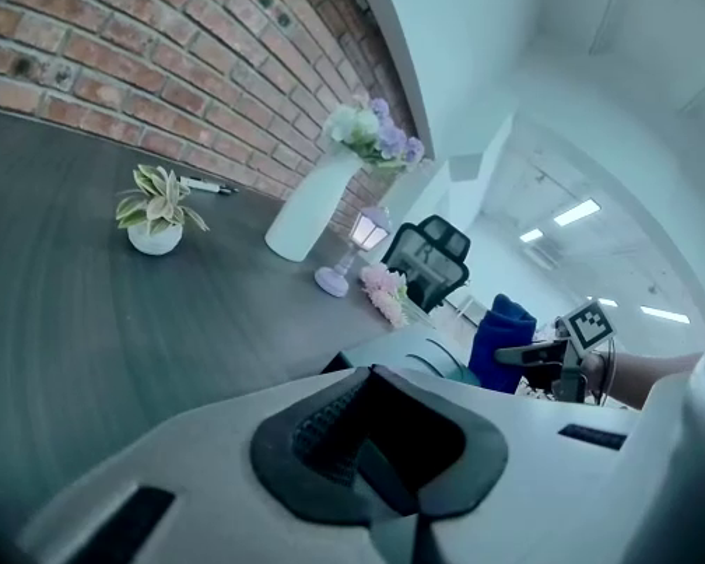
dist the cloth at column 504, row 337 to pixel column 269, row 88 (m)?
~0.78 m
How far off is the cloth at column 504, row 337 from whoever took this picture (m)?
~0.30 m
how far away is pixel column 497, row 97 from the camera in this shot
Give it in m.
~0.91 m
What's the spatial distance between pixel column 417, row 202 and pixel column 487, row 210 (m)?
~4.90 m
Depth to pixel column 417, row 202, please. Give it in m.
~1.23 m
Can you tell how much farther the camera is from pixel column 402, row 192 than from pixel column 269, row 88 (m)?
~0.82 m
